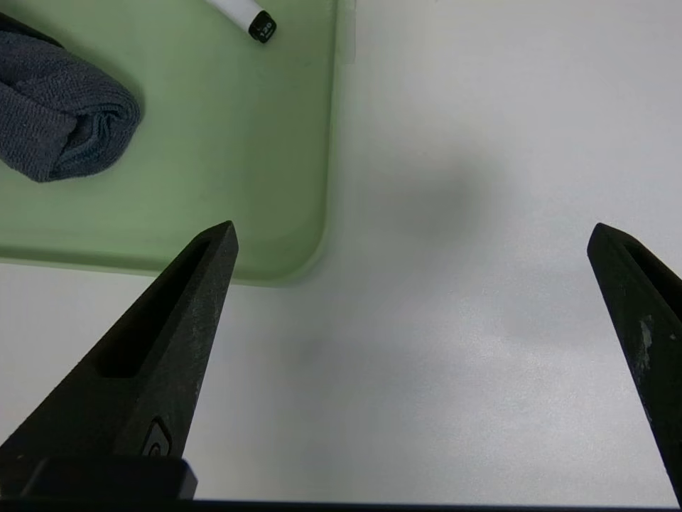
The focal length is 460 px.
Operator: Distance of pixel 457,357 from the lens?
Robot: 22.4 centimeters
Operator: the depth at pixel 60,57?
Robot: 21.5 centimeters
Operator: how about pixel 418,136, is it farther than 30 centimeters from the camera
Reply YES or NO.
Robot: NO
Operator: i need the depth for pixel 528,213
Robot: 21.3 centimeters
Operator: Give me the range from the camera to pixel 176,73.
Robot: 24.0 centimeters
